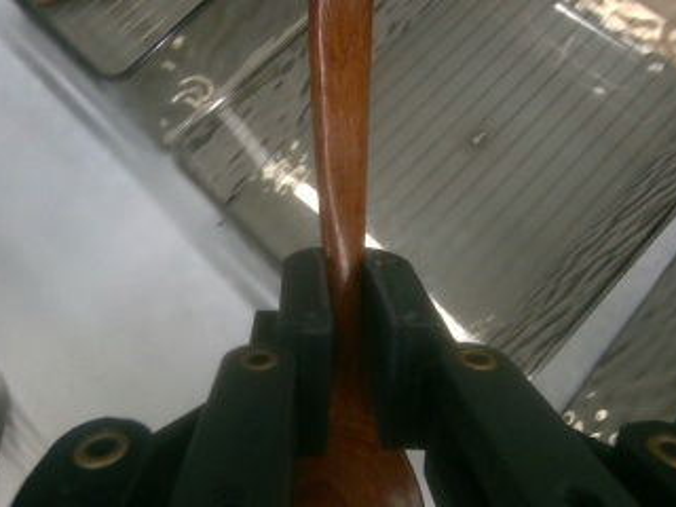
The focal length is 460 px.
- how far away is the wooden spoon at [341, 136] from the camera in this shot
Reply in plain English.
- Relative to the camera, the wooden spoon at [341, 136] sits at a depth of 9.3 cm.
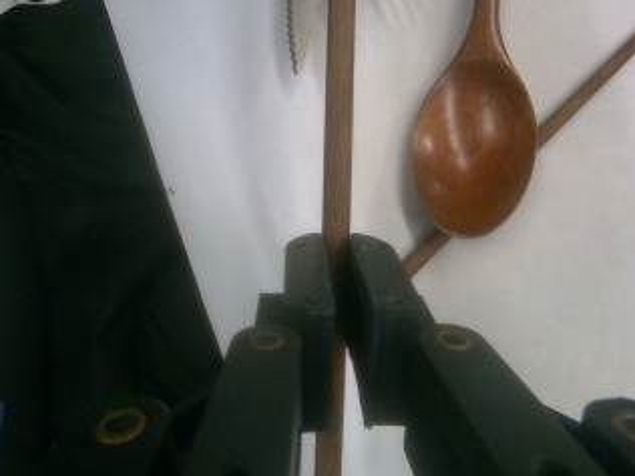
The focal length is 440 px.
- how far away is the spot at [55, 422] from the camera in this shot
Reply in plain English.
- Relative to the camera, the spot at [55, 422] sits at a depth of 19.0 cm.
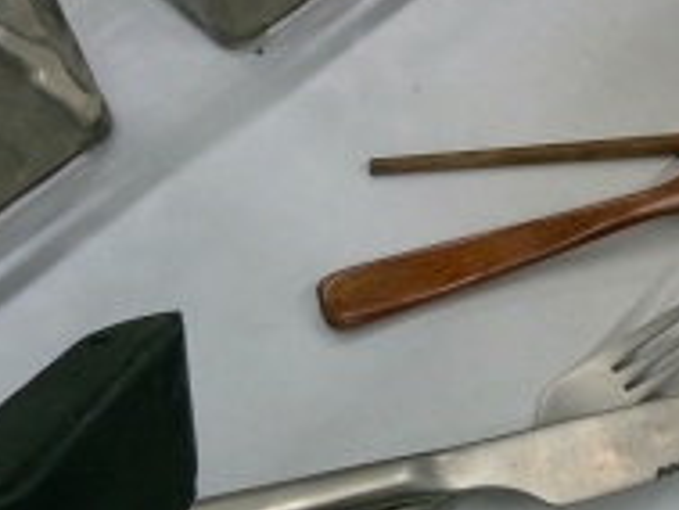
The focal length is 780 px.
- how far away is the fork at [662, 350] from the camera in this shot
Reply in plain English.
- Relative to the camera, the fork at [662, 350] sits at a depth of 20.1 cm.
